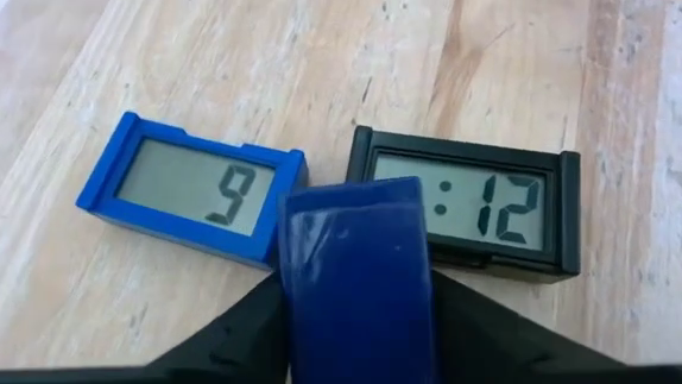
Which is positioned farther from the gripper's fingertips, the grey display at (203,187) or the dark blue block at (354,263)?
=> the grey display
Would the black clock have to shift to the right or to the left to be centred horizontally in the shot?
=> left
As seen in the frame, should the black clock be carried up or down to reach the dark blue block at (354,263)?
=> down
